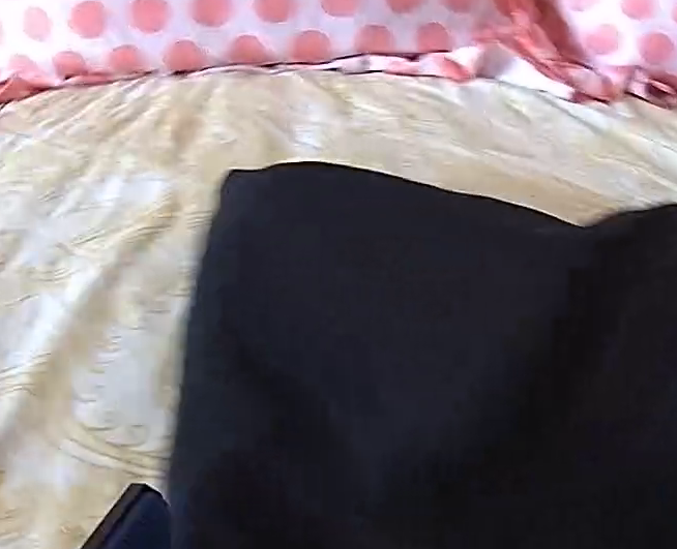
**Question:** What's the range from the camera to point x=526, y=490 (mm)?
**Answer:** 157

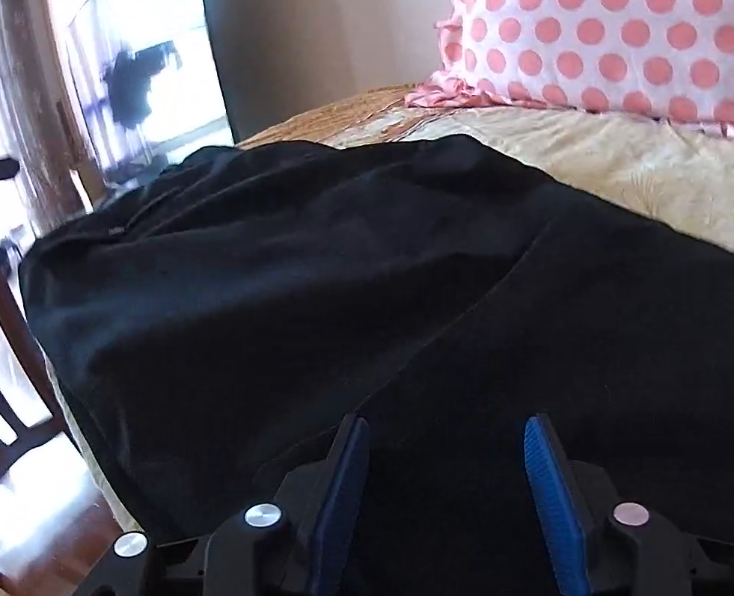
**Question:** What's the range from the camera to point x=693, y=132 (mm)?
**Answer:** 301

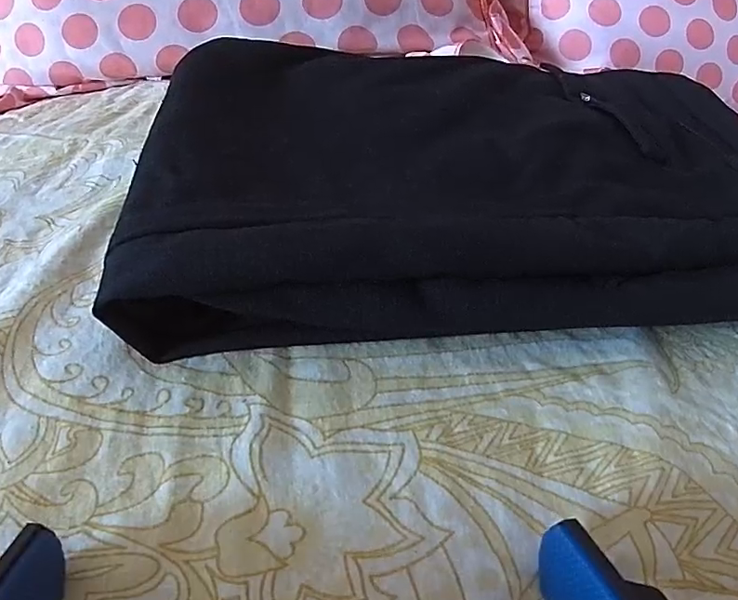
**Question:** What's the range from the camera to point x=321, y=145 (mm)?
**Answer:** 233

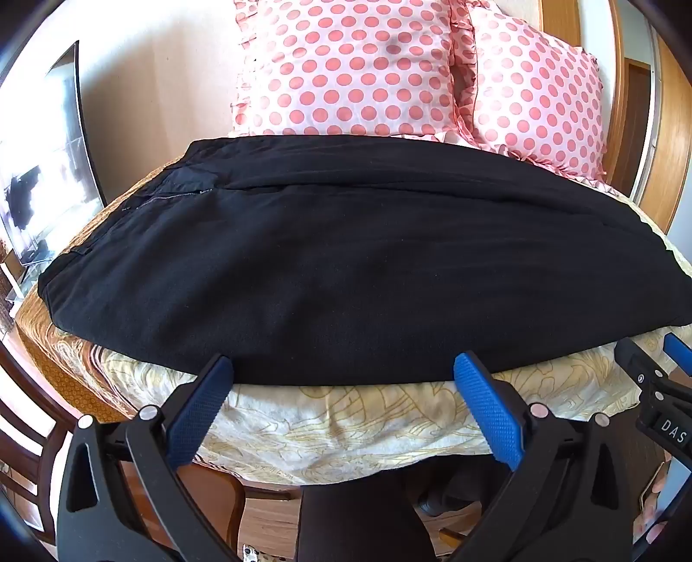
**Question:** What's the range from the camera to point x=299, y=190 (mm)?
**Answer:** 233

